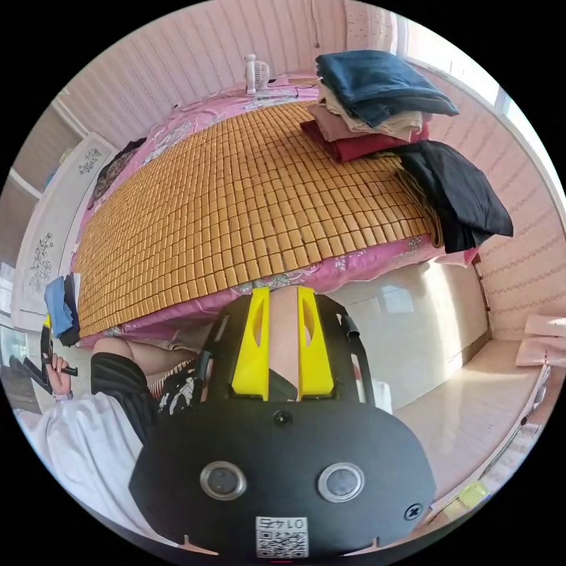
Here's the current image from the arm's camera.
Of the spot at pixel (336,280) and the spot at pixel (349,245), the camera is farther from the spot at pixel (336,280).
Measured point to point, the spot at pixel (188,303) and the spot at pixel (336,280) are 307mm apart.
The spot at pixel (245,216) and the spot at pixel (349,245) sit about 206mm from each other.
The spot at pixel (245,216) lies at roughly 306mm from the camera.
